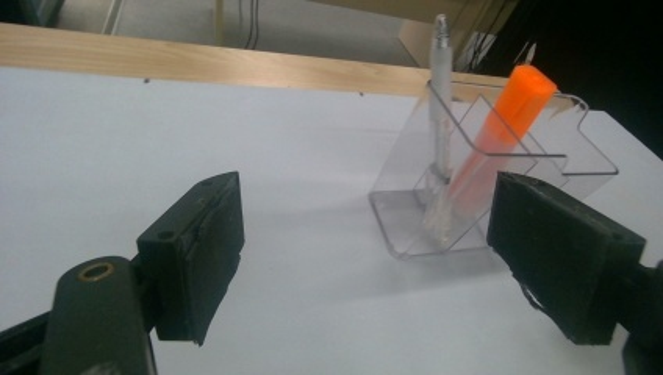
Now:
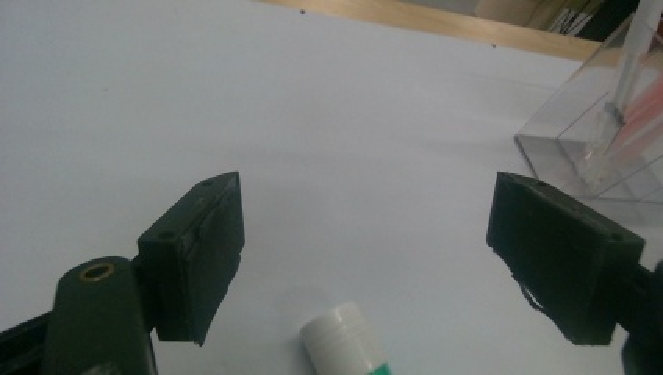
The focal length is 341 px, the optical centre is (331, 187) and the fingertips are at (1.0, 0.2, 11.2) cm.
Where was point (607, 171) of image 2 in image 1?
[449, 225]
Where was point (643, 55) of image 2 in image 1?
[447, 121]
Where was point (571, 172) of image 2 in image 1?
[419, 229]
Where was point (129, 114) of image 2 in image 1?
out of view
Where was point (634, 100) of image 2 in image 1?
[452, 160]
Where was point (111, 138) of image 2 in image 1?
out of view
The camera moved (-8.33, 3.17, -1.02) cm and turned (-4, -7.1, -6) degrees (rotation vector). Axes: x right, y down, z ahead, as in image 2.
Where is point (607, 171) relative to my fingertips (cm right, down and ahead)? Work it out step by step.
Match in image 1: (449, 225)
Lens distortion: small
Corrected for the turn = (449, 225) rotated by (4, 7.1, 6) degrees = (494, 217)
Shift in x = 494 - 607 = -113 px
Pixels from centre = 494 - 331 = 163 px
Depth = (focal length * move right - pixels from centre * move ahead) / shift = (341 * (-8.33) - 163 * (-1.02)) / (-113) = (-2840.53 - (-166.26)) / (-113) = -2674.27 / (-113) = 23.7 cm
Right of the camera ≈ 19.4 cm
Down from the camera ≈ -1.2 cm
Offset = (right, down, depth) - fingertips = (19.4, -1.2, 23.7) - (1.0, 0.2, 11.2) = (18.4, -1.4, 12.5) cm
Between the fingers? no
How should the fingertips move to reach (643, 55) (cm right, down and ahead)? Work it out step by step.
Match in image 1: (447, 121)
Lens distortion: small
Corrected for the turn = (447, 121) rotated by (4, 7.1, 6) degrees = (507, 107)
Shift in x = 507 - 643 = -136 px
Pixels from centre = 507 - 331 = 176 px
Depth = (focal length * move right - pixels from centre * move ahead) / shift = (341 * (-8.33) - 176 * (-1.02)) / (-136) = (-2840.53 - (-179.52)) / (-136) = -2661.01 / (-136) = 19.6 cm
Right of the camera ≈ 18.1 cm
Down from the camera ≈ -7.7 cm
Offset = (right, down, depth) - fingertips = (18.1, -7.7, 19.6) - (1.0, 0.2, 11.2) = (17.1, -7.9, 8.4) cm
Between the fingers? no
